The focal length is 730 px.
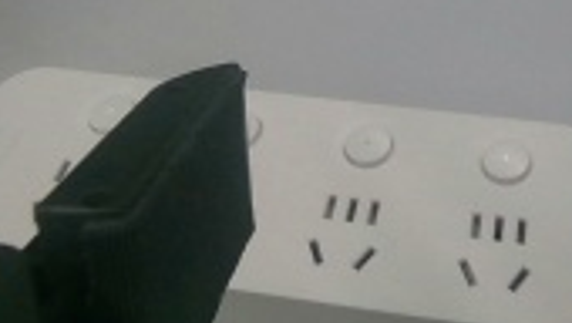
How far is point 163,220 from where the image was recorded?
0.245ft

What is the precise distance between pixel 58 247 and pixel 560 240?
0.520ft

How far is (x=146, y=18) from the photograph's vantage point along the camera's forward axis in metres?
0.32

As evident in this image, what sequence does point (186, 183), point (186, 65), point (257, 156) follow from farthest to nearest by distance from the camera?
point (186, 65), point (257, 156), point (186, 183)

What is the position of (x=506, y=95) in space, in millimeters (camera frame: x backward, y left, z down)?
(-267, -83, -24)

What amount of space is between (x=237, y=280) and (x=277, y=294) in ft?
0.04

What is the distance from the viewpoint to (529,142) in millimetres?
216

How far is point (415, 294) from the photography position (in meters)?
0.20

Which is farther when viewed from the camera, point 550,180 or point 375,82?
point 375,82

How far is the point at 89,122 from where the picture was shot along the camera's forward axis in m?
0.25

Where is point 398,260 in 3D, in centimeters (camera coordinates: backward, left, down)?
(-20.3, -3.1, 2.7)

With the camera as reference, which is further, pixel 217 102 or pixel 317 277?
pixel 317 277

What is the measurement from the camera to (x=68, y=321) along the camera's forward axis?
7.3 cm

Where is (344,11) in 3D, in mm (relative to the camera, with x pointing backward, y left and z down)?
(-305, -25, -63)

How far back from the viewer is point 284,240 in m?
0.21

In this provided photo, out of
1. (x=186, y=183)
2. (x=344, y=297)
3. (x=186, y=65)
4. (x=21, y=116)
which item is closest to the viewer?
(x=186, y=183)

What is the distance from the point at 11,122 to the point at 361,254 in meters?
0.12

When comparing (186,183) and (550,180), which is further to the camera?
(550,180)

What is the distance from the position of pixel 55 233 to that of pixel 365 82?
219 mm

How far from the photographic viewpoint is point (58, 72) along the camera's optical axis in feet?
0.87

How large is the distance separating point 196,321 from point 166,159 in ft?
0.06

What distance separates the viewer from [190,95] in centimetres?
9.0
